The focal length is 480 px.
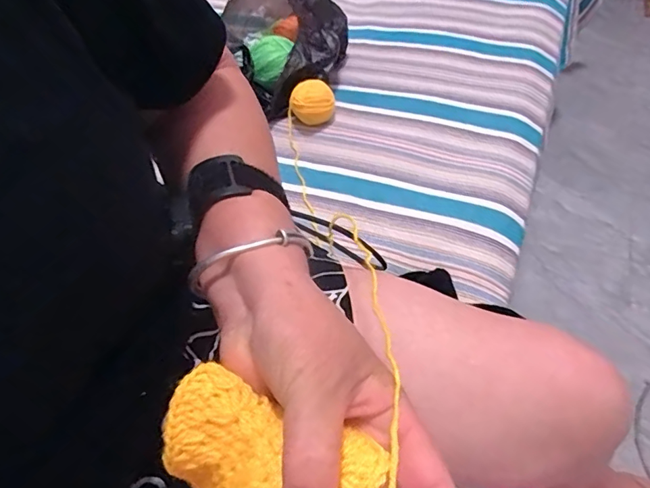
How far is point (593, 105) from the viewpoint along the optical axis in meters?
1.484

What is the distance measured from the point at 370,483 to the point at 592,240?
1.164 metres

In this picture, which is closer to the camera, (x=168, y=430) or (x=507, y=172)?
(x=168, y=430)

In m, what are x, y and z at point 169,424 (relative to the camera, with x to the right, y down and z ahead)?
(-0.069, 0.079, 0.211)

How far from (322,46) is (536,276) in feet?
2.393

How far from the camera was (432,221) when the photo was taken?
55.0cm

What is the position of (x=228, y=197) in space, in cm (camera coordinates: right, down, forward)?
(-5.3, -2.5, 26.3)

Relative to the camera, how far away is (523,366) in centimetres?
34.7

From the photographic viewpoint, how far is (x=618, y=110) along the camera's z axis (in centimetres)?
145.8

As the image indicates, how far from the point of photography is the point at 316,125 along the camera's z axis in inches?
25.87

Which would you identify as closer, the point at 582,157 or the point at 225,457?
the point at 225,457

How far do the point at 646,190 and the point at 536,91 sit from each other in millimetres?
764

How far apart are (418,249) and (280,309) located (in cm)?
34.7

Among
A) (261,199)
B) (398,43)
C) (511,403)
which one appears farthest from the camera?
(398,43)

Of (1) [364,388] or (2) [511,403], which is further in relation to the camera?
(2) [511,403]

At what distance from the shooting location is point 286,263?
234mm

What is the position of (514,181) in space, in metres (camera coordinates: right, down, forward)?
(0.232, -0.077, 0.587)

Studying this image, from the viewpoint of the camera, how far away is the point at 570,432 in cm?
33.7

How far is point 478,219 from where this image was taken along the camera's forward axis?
54.5 centimetres

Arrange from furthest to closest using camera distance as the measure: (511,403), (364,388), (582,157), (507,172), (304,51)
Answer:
(582,157)
(304,51)
(507,172)
(511,403)
(364,388)

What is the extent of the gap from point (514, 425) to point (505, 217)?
0.884 ft

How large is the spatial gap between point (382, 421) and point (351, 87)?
0.608m

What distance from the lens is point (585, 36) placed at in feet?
5.448
